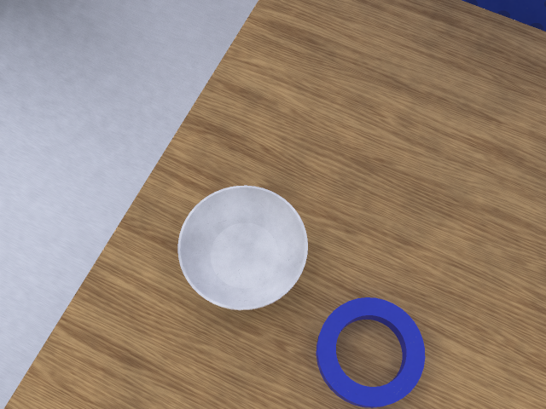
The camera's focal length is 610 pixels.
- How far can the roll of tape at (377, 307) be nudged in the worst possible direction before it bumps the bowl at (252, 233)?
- About 5.1 cm
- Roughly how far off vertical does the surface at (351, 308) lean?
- About 90 degrees
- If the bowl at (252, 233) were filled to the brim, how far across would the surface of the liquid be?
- About 14.0 cm
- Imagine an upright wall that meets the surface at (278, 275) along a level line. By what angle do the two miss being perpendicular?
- About 33 degrees
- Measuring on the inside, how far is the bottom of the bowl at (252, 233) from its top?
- About 3.8 cm
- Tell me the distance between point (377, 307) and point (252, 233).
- About 16.9 cm
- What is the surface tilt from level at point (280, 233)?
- About 33 degrees
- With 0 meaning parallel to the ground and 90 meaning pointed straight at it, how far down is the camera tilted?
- About 68 degrees
